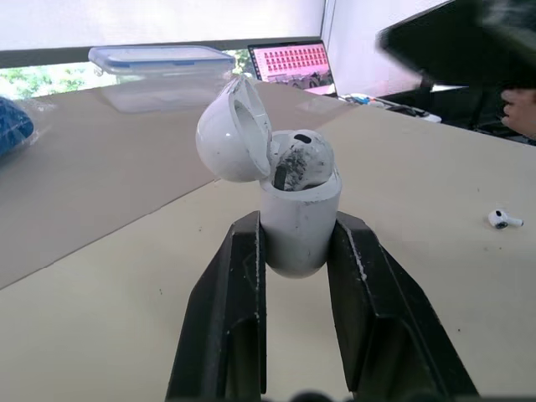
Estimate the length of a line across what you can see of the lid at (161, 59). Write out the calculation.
Real size ≈ 21.0 cm
Edge pixels: (90, 60), (234, 59)
Size in the image = √((234 - 90)² + (60 - 59)²) = 144 px
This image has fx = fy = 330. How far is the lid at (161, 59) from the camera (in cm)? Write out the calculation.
Distance from the camera = focal length × real size / size in the image = 330 × 21.0 / 144 = 48.1 cm
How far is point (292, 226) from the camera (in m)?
0.08
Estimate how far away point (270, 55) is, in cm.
101.5
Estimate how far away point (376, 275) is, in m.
0.07
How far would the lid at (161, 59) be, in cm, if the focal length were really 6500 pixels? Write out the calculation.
Distance from the camera = focal length × real size / size in the image = 6500 × 21.0 / 144 = 947.9 cm
